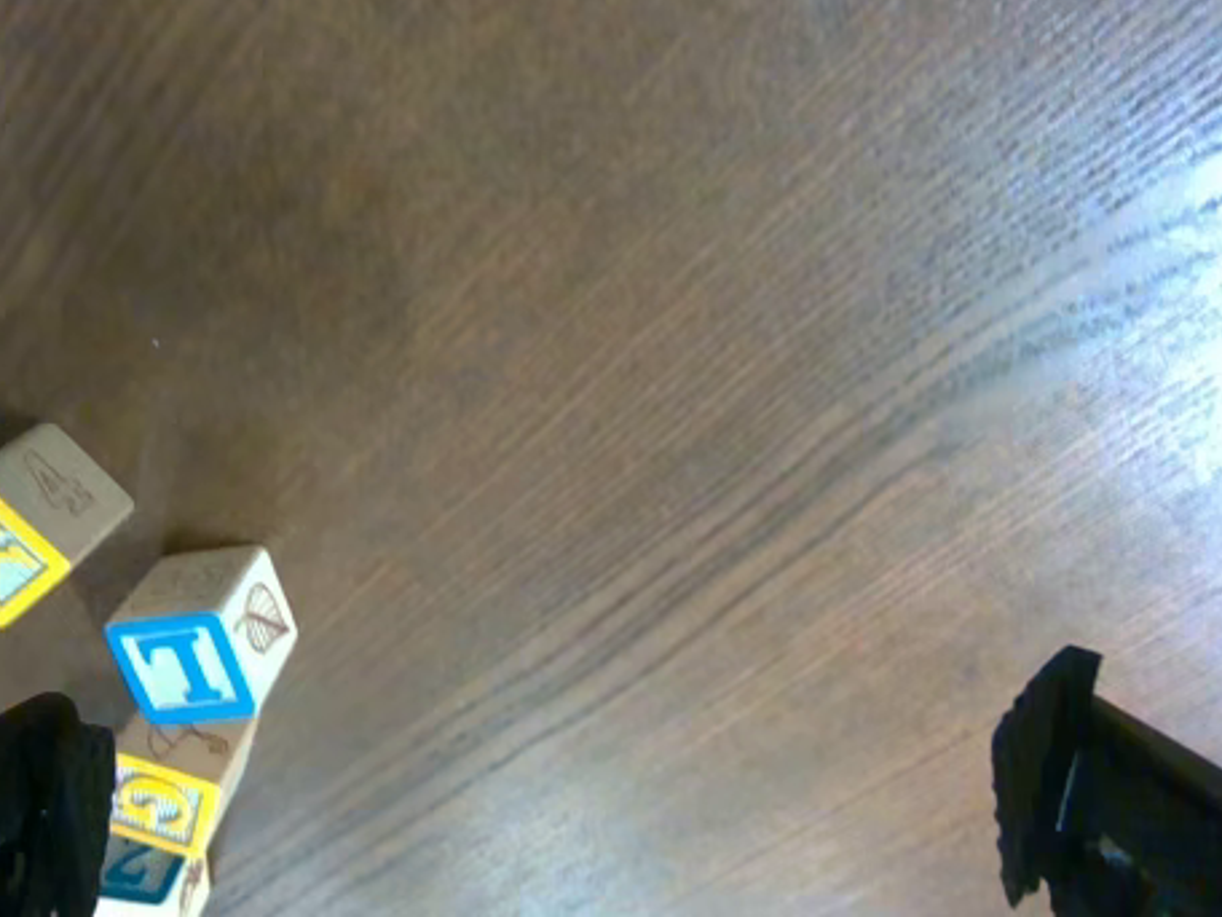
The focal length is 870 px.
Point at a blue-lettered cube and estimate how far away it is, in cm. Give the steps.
Pixel: (202, 634)
Edges: (113, 649), (296, 625)
Span in pixels = sqrt((296 - 113)^2 + (649 - 625)^2) = 185 px
Actual span: about 4.5 cm
Depth = focal length * actual span / span in pixels = 870 * 4.5 / 185 = 21.2 cm
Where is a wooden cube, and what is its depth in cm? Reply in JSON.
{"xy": [17, 524], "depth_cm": 19.2}
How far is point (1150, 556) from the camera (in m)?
0.203
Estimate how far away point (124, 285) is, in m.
0.201
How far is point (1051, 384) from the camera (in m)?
0.190
